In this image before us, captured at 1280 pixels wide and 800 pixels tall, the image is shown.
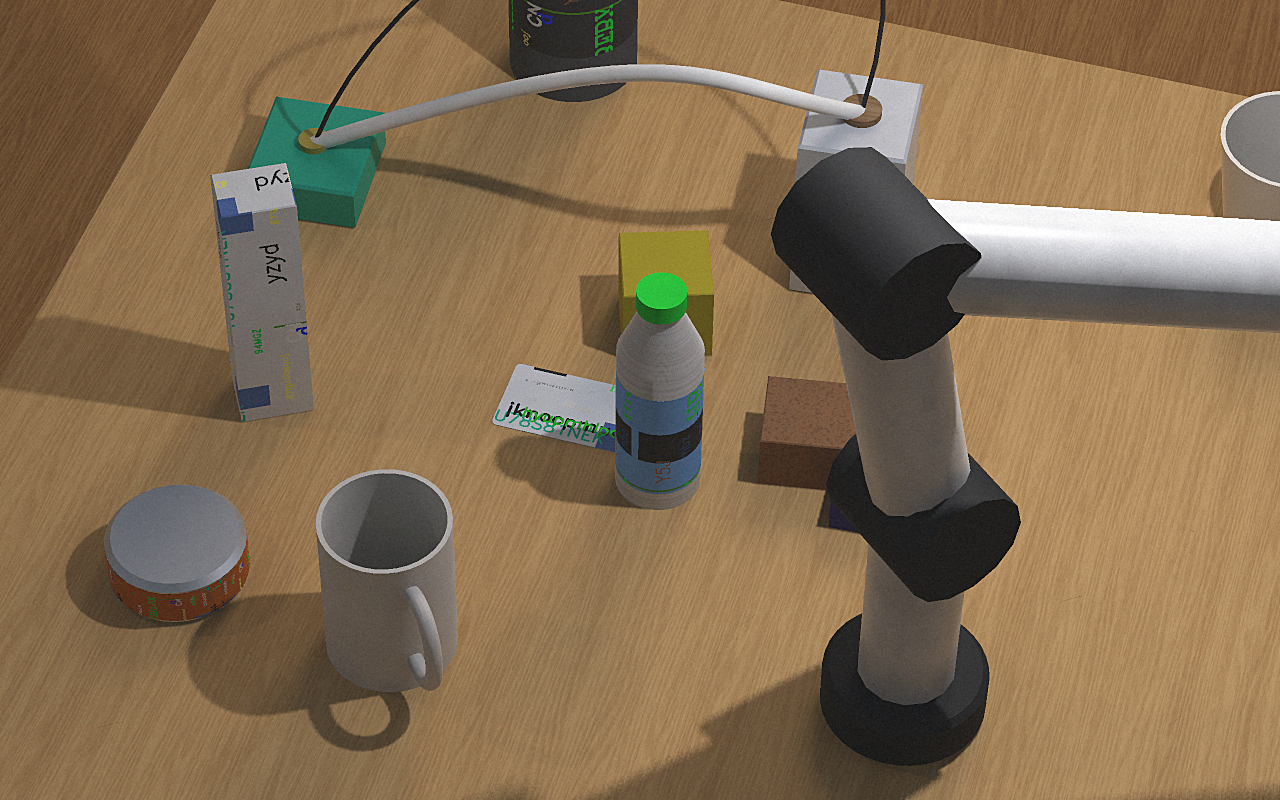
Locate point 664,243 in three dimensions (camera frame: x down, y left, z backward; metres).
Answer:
(-0.099, -0.016, -2.305)

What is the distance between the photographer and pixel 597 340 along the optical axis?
232.6cm

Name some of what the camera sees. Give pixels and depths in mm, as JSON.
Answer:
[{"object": "box", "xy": [263, 291], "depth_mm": 2195}, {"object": "bottle", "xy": [659, 398], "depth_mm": 2155}]

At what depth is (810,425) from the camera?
87.56 inches

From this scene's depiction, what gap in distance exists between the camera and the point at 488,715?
6.964 ft

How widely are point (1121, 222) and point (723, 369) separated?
1.730 ft

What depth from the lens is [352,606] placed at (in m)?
2.081

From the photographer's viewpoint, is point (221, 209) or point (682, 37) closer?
point (221, 209)

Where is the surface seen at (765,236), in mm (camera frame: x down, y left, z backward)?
(-108, -83, -2390)

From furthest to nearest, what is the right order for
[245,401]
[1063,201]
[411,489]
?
[1063,201] > [245,401] > [411,489]

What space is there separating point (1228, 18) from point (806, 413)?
148.8cm

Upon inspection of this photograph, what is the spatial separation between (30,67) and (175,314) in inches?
49.12

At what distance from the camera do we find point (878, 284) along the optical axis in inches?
69.66

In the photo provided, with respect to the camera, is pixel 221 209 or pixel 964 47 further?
pixel 964 47

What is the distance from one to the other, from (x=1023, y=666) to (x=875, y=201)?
1.493ft

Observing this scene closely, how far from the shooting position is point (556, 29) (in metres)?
2.428

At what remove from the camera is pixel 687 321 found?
84.32 inches

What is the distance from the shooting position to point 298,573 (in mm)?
2193
